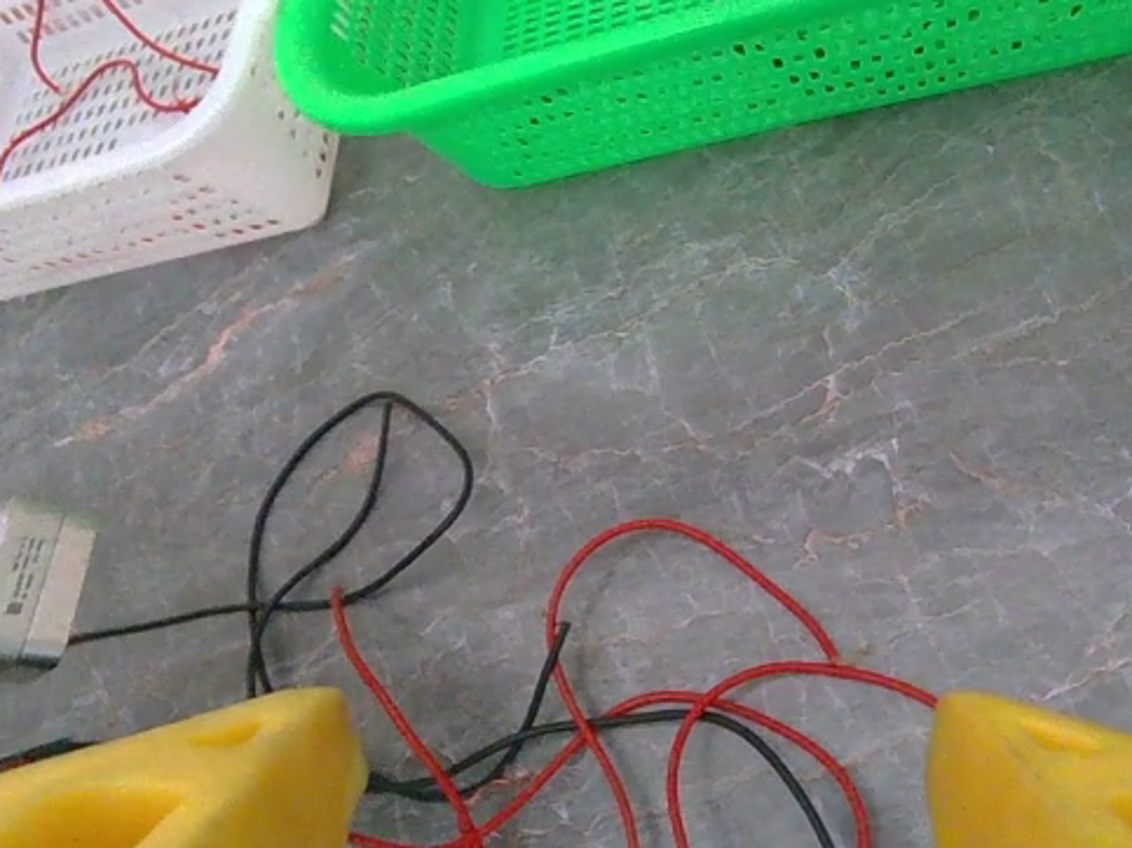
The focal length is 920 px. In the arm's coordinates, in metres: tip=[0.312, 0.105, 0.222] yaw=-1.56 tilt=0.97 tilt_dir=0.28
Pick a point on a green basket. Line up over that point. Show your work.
Green basket: at (544, 5)
Spot straight below the gripper: (897, 804)
Gap right in the image ≈ -0.122 m
Gap up in the image ≈ 0.361 m
Image right, in the arm's axes = (cos(yaw), sin(yaw)) = (cos(-1.56), sin(-1.56)) = (0.011, -1.000)
Image up, in the arm's axes = (-sin(yaw), cos(yaw)) = (1.000, 0.011)
Move = gap right * image right + gap up * image up = -0.122 * (0.011, -1.000) + 0.361 * (1.000, 0.011) = (0.360, 0.126) m
Target = tip + move = (0.312, 0.105) + (0.360, 0.126) = (0.672, 0.231) m
Length of the move = sqrt(0.360^2 + 0.126^2) = 0.381 m
Lined up to begin with (within 0.02 m)? 0.381 >= 0.02, so no
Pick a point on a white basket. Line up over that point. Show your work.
White basket: at (123, 186)
Spot straight below the gripper: (897, 804)
Gap right in the image ≈ -0.268 m
Gap up in the image ≈ 0.231 m
Image right, in the arm's axes = (cos(yaw), sin(yaw)) = (cos(-1.56), sin(-1.56)) = (0.011, -1.000)
Image up, in the arm's axes = (-sin(yaw), cos(yaw)) = (1.000, 0.011)
Move = gap right * image right + gap up * image up = -0.268 * (0.011, -1.000) + 0.231 * (1.000, 0.011) = (0.228, 0.271) m
Target = tip + move = (0.312, 0.105) + (0.228, 0.271) = (0.540, 0.376) m
Length of the move = sqrt(0.228^2 + 0.271^2) = 0.354 m
Lined up to begin with (within 0.02 m)? 0.354 >= 0.02, so no
